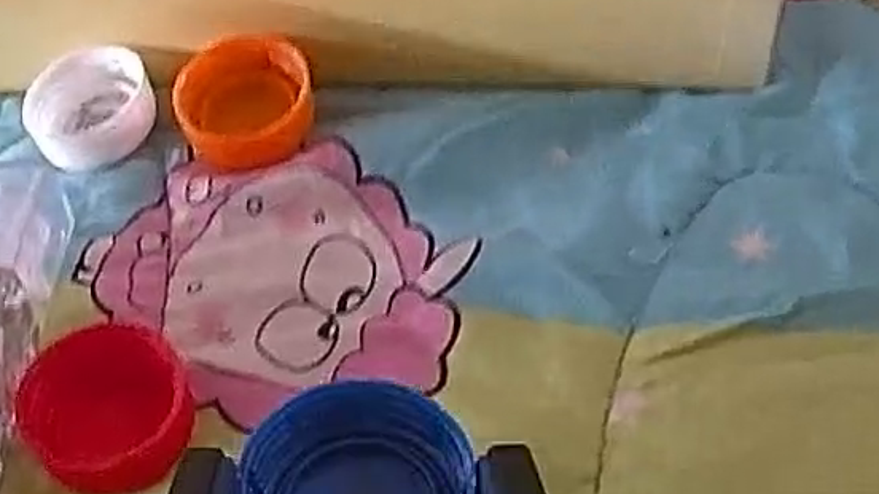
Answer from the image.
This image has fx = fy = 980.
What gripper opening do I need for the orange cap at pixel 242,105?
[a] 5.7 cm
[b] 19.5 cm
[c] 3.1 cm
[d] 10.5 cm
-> c
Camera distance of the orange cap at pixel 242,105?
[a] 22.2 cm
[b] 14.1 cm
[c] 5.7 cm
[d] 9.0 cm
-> a
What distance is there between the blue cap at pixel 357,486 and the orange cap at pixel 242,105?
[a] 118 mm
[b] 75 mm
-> a
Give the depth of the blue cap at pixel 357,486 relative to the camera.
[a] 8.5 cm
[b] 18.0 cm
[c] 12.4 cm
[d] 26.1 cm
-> c
